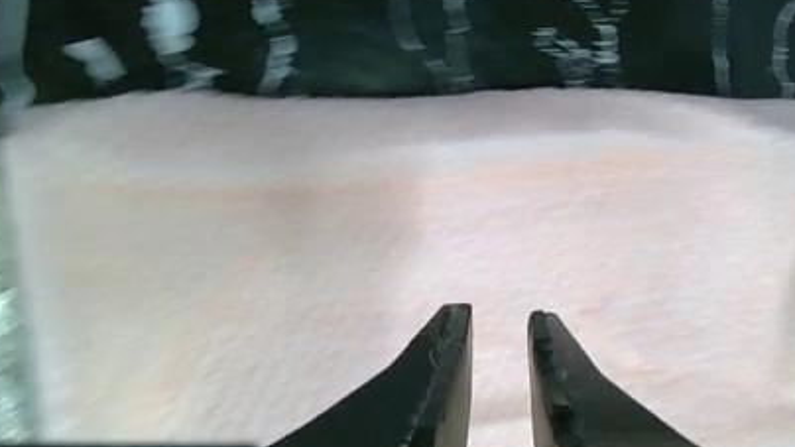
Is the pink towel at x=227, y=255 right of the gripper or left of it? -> left
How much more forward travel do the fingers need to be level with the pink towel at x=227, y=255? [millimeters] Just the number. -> 43
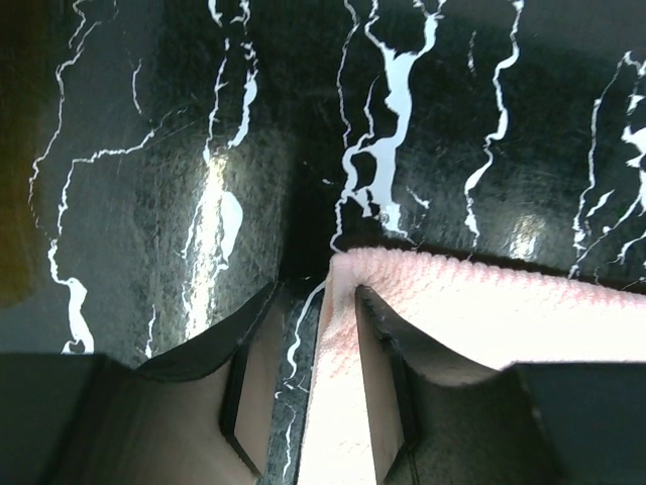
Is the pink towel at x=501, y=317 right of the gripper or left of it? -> right
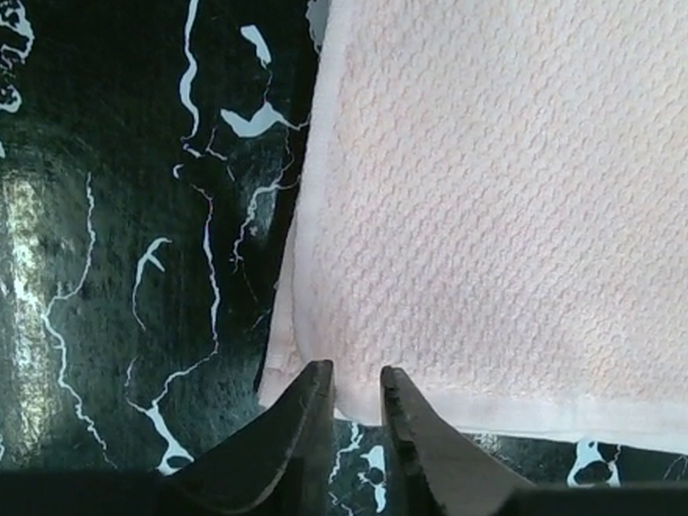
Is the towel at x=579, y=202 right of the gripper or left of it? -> right
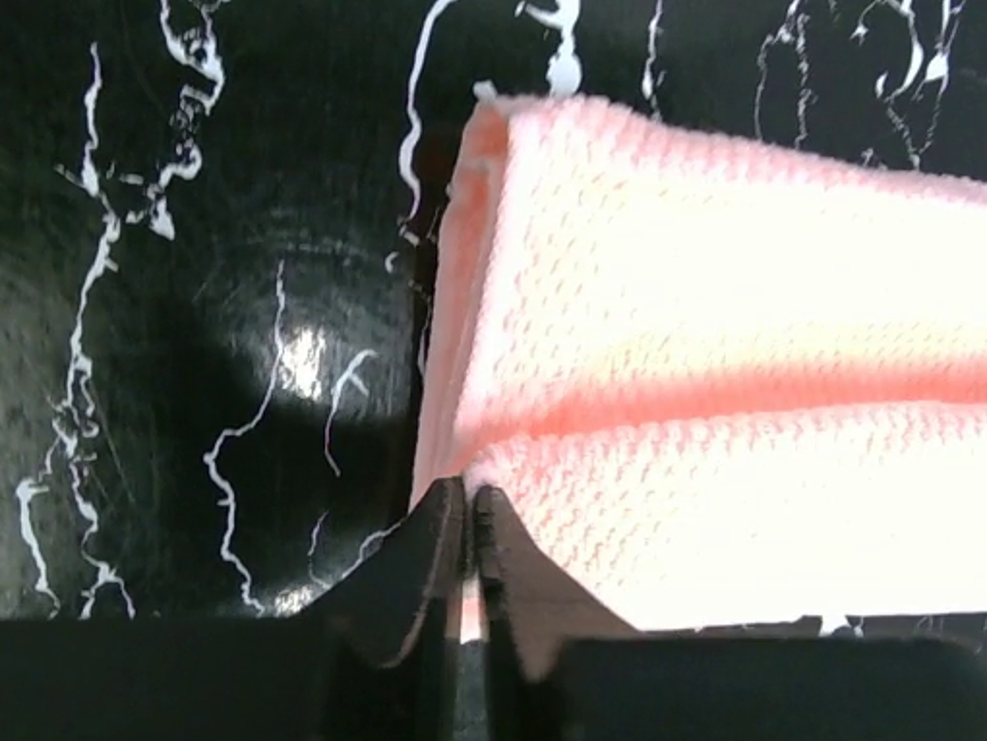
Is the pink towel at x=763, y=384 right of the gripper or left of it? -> right
